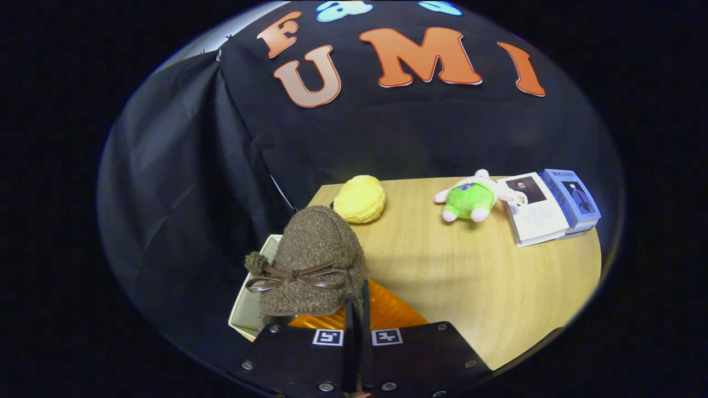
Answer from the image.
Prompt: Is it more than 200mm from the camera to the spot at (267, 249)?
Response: yes

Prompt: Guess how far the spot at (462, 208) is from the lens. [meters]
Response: around 0.386m

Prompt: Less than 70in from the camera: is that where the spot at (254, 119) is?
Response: yes

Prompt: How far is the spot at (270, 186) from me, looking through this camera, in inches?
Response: around 36.1in

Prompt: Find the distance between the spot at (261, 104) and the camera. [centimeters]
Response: around 65.1cm

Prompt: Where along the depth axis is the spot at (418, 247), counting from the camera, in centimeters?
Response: around 42.5cm

